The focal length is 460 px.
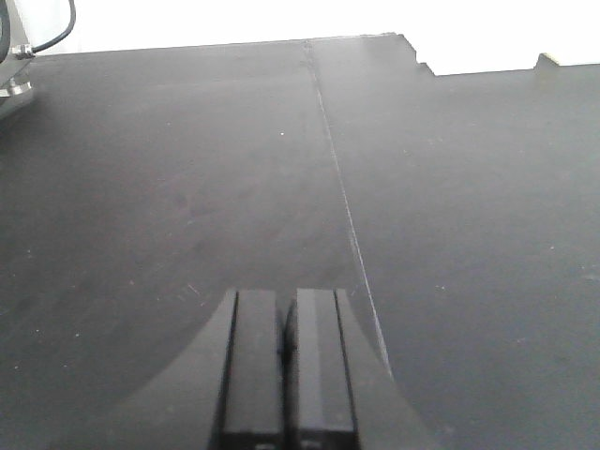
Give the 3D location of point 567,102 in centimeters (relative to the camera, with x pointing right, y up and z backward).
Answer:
(31.0, 11.3, -52.0)

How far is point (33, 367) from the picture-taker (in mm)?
269

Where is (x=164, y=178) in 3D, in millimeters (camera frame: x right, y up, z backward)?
(-118, 24, -439)

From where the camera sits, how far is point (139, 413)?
0.068m

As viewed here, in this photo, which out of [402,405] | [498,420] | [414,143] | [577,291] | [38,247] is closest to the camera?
[402,405]

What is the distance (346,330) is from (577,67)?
658 mm

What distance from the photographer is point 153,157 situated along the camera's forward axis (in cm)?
47.4

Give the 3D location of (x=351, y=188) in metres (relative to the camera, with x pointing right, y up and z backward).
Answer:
(0.054, 0.014, -0.406)

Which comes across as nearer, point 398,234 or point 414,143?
point 398,234

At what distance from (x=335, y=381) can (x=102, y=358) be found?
0.232m

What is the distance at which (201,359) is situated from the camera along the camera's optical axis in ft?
0.275

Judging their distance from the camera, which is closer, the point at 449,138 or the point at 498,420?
the point at 498,420

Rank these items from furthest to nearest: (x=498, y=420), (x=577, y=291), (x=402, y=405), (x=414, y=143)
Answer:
(x=414, y=143) → (x=577, y=291) → (x=498, y=420) → (x=402, y=405)

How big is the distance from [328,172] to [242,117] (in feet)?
0.529

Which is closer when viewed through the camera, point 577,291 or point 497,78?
point 577,291

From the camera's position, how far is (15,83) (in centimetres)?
63.0

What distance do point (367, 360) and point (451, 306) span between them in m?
0.224

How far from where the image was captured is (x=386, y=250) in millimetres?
336

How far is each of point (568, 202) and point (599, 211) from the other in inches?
0.86

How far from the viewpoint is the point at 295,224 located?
0.369 meters

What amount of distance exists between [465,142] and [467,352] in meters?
0.253

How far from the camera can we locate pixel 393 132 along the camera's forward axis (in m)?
0.486

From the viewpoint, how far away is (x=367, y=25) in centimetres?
76.8
